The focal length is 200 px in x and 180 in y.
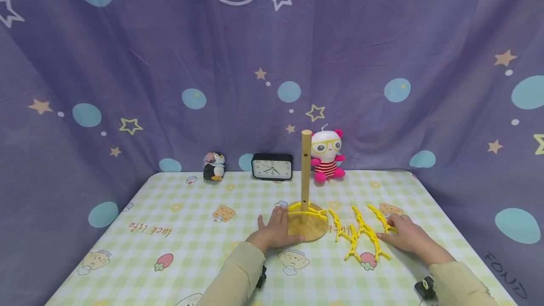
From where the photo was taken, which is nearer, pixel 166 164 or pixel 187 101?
pixel 187 101

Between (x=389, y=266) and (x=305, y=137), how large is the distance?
1.336ft

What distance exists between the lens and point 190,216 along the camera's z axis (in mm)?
624

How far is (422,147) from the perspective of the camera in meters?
0.672

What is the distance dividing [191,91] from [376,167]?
71.1 cm

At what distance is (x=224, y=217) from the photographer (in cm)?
61.6

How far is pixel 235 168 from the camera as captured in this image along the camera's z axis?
31.28 inches

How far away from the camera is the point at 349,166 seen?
0.774m

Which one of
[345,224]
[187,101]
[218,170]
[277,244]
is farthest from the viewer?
[218,170]

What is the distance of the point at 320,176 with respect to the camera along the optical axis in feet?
2.283

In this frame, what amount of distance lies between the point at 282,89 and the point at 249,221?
455 millimetres

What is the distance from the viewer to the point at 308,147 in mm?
399

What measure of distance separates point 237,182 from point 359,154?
18.37 inches

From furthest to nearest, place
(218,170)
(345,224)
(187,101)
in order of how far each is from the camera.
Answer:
(218,170), (187,101), (345,224)

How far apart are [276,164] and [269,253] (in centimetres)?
31.1

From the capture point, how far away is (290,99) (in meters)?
0.643

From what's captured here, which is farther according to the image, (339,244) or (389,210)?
(389,210)

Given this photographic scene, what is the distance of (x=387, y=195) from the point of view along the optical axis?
2.185ft

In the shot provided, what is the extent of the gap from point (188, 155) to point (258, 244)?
0.490 meters

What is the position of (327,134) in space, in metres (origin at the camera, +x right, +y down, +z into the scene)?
(0.167, -0.070, 0.676)

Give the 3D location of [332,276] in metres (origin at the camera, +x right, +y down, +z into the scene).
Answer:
(0.127, 0.317, 0.470)

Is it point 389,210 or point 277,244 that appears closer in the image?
point 277,244

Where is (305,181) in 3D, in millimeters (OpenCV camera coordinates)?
(65, 71, 464)
